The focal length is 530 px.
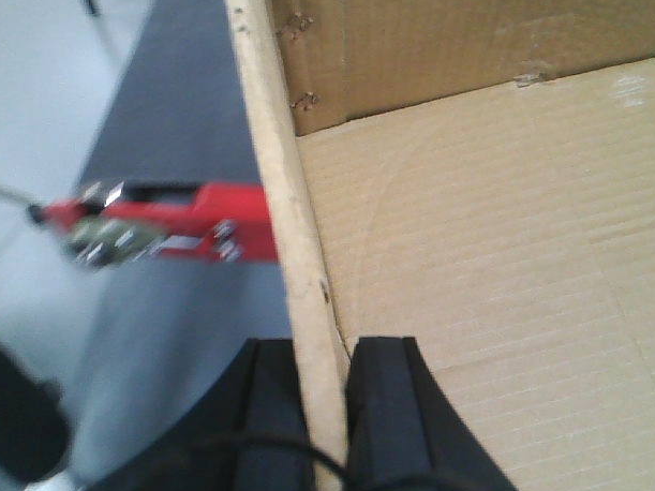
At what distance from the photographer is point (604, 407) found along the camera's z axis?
261 millimetres

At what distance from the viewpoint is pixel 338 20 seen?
25.8cm

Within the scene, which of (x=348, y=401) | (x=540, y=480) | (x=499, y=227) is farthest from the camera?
(x=499, y=227)

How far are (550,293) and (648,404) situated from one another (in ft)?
0.22

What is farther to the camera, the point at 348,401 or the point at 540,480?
the point at 540,480

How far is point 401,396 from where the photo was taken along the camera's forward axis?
90 mm

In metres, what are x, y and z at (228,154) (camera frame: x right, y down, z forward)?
(-0.142, -0.131, 0.756)

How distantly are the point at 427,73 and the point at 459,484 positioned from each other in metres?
0.28

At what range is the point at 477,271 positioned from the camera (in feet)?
0.94

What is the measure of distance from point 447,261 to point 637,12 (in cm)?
17.8

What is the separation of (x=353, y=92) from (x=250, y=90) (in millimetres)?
184

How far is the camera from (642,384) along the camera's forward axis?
266 mm

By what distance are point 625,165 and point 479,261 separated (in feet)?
0.35

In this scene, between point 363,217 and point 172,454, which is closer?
point 172,454

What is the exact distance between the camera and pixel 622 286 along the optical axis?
0.28 meters

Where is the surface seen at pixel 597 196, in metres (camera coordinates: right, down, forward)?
(0.152, -0.028, 0.302)

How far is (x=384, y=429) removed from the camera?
0.271ft

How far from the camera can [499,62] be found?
313 millimetres

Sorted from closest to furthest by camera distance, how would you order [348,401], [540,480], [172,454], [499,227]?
1. [172,454]
2. [348,401]
3. [540,480]
4. [499,227]

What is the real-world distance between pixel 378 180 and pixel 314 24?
0.312ft

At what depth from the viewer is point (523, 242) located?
293 mm

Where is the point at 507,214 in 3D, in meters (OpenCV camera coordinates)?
(0.101, -0.017, 0.299)

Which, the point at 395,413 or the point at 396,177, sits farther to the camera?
the point at 396,177
